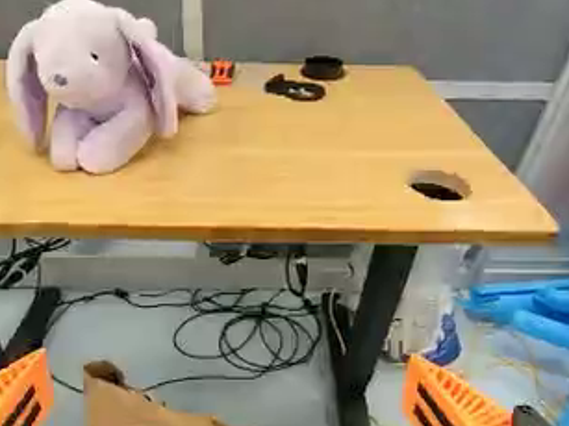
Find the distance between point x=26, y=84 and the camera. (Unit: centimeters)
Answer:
Estimated at 52.9 centimeters.
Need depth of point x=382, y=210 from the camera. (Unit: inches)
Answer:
21.7 inches or so.
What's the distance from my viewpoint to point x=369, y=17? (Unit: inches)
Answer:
About 40.1 inches.
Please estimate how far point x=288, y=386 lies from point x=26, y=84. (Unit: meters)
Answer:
The distance is about 0.921 meters.
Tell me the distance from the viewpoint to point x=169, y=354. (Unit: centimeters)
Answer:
Around 117.9 centimeters.
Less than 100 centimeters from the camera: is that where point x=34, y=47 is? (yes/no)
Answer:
Yes.
